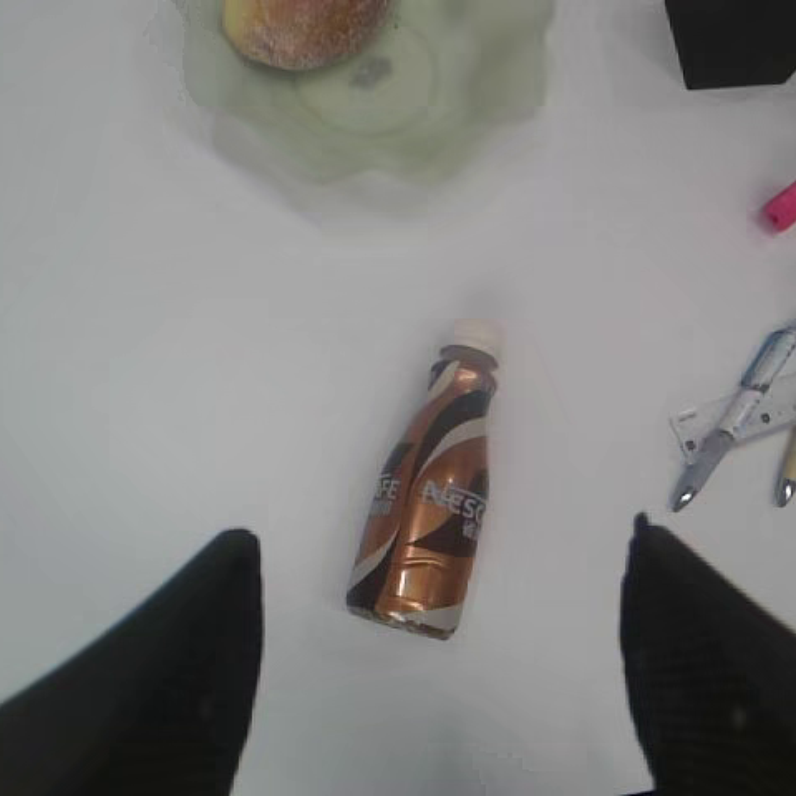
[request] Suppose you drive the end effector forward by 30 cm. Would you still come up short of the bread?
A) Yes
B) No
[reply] A) Yes
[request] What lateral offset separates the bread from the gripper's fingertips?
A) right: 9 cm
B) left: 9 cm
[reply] B) left: 9 cm
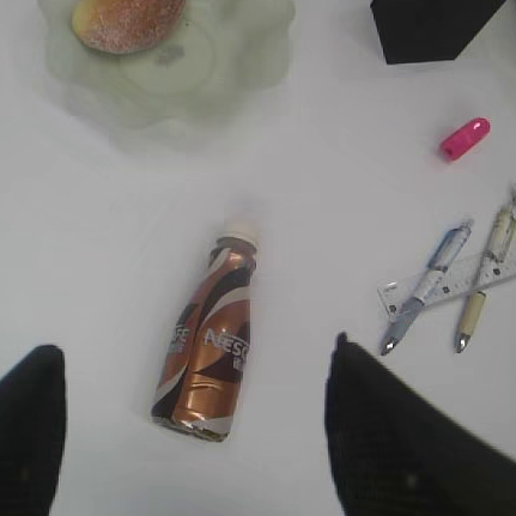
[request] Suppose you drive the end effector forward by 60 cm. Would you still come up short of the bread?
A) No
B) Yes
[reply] A) No
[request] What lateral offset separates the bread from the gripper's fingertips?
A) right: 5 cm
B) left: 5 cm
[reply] B) left: 5 cm
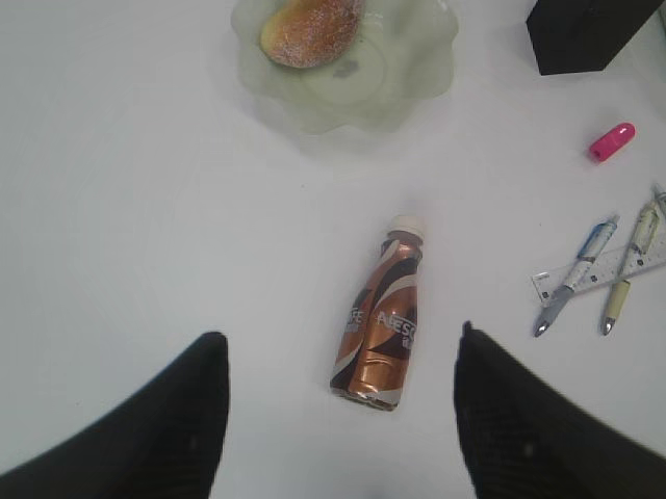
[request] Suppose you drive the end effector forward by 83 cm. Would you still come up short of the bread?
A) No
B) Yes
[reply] A) No
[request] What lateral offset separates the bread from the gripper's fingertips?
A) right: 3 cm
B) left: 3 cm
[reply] B) left: 3 cm
